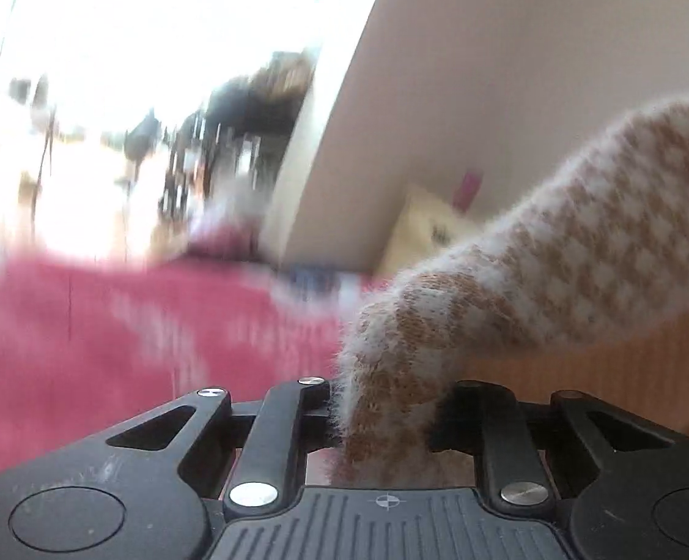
1. Estimate how far pixel (236, 158) lies from pixel (384, 13) in the physical scene.
3.1 ft or so.
2. checking depth order, pixel (255, 477) or pixel (214, 145) nearer the camera?
pixel (255, 477)
3. Determine whether pixel (53, 410) is located at a distance greater than 3 ft from the camera. Write 1 for yes and 0 for no.
0
4. From this vantage point, how far off is pixel (103, 339)?
It's 1.7 ft away.
